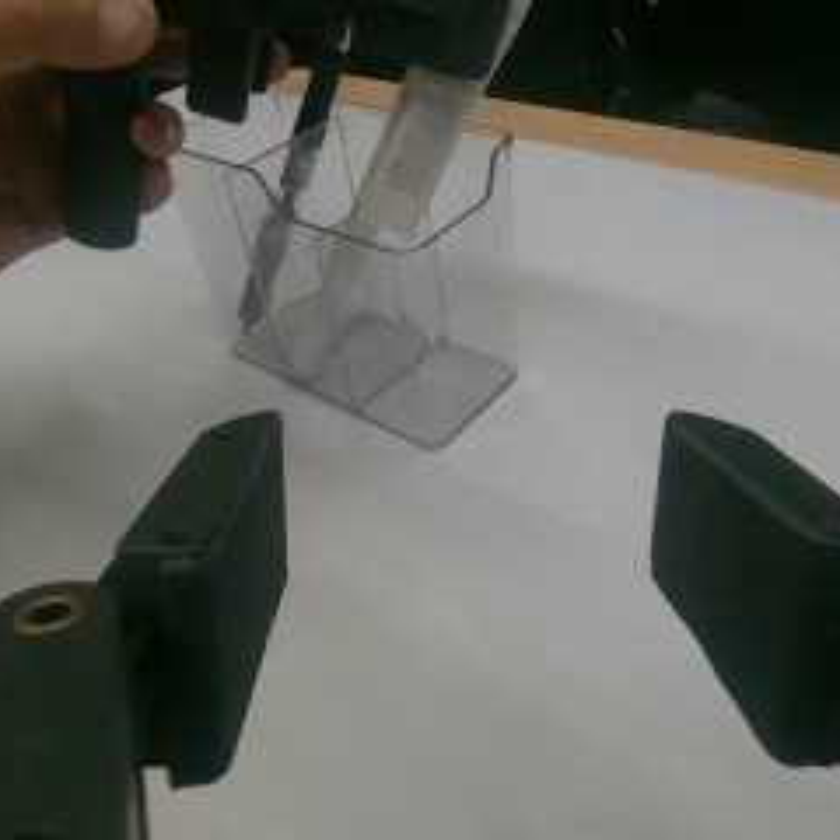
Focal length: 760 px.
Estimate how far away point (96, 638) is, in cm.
6.1
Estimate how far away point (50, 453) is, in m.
0.320
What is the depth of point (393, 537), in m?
0.262
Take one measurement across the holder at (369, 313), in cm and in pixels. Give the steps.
Physical size ≈ 11.9 cm
Edge pixels: (340, 108), (348, 409)
Size in pixels = sqrt((348 - 340)^2 + (409 - 108)^2) = 301 px
